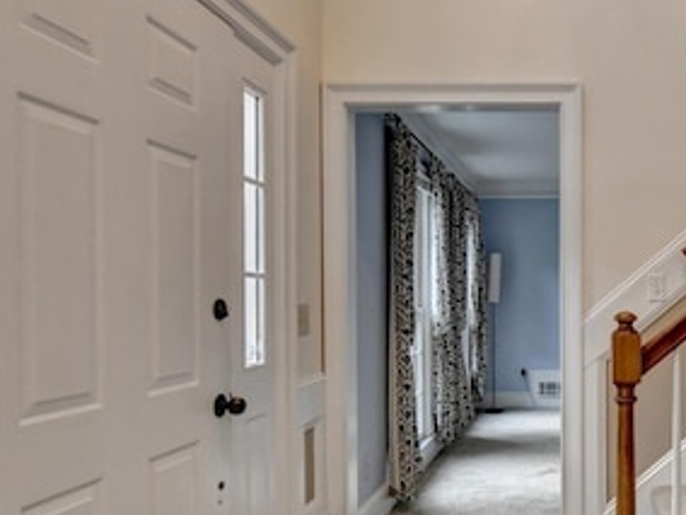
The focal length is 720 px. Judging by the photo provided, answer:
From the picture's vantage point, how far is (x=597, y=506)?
2647mm

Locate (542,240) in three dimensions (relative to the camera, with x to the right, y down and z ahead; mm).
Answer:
(2143, -184, 7417)

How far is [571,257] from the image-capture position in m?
2.70

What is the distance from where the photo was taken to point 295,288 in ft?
8.93

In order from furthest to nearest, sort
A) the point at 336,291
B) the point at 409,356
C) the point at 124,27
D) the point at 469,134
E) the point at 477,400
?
the point at 477,400
the point at 469,134
the point at 409,356
the point at 336,291
the point at 124,27

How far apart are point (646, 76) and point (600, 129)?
279 millimetres

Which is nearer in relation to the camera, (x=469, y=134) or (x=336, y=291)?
(x=336, y=291)

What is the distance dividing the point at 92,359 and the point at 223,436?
623mm

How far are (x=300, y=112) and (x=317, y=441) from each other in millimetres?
1272

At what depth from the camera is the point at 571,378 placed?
8.84 feet

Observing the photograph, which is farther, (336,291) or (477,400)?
(477,400)

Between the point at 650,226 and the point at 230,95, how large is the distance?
62.8 inches

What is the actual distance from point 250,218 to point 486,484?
2616 millimetres

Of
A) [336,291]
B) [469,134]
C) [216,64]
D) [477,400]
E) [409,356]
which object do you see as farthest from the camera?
[477,400]

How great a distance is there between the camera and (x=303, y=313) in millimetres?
2796

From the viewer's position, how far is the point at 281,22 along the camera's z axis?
264 centimetres

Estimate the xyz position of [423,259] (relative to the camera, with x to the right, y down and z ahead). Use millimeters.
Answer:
(596, 19, 5070)

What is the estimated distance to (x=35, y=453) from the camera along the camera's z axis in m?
1.55

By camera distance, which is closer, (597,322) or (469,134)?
(597,322)

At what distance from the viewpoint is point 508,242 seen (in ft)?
24.6

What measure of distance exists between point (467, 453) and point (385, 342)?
5.84 feet

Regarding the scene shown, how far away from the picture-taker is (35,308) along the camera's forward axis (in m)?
1.56

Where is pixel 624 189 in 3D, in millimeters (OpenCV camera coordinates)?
(1109, -270, 2672)
